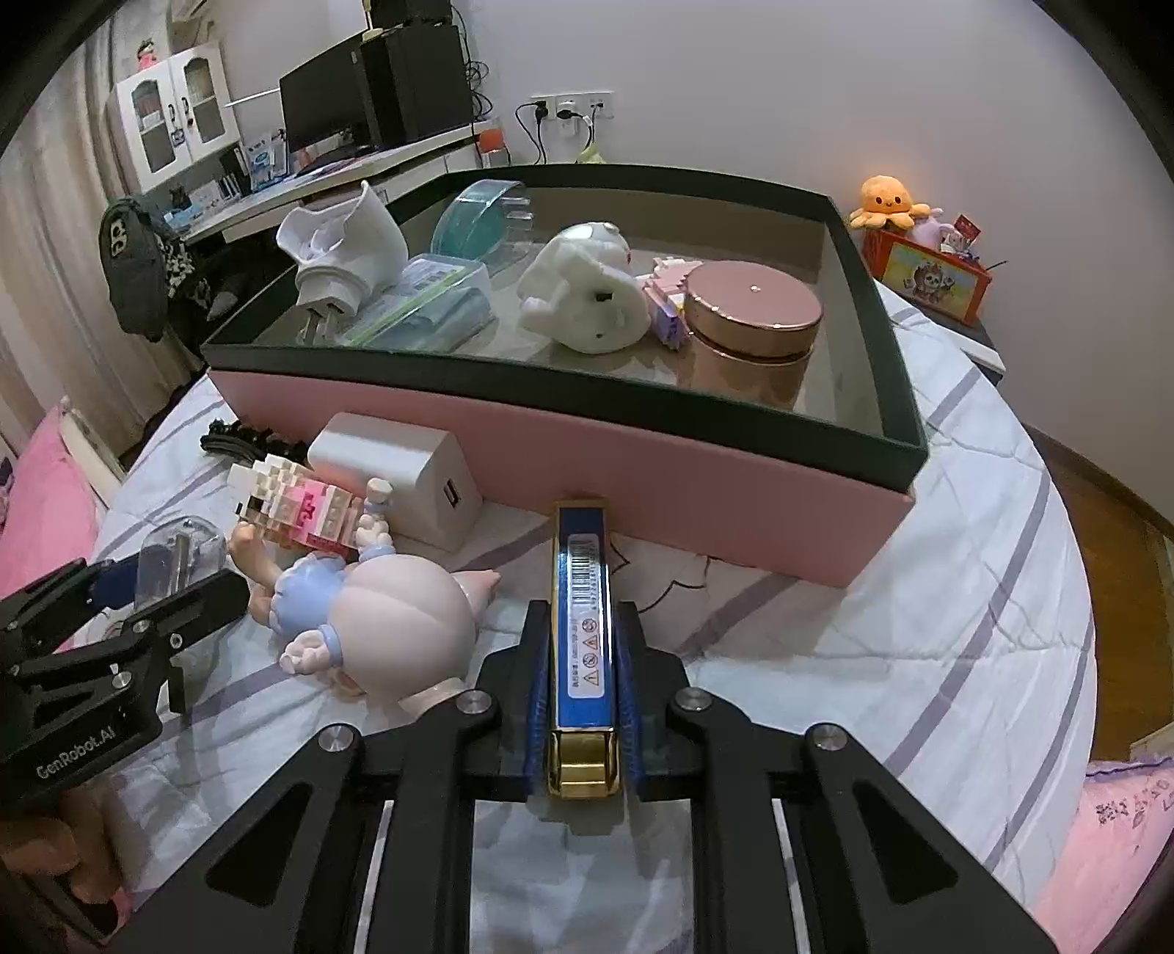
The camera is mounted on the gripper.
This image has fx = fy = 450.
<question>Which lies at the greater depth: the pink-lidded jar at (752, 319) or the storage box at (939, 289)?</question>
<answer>the storage box</answer>
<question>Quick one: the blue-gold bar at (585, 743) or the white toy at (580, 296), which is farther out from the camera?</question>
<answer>the white toy</answer>
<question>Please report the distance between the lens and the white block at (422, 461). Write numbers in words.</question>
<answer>five inches</answer>
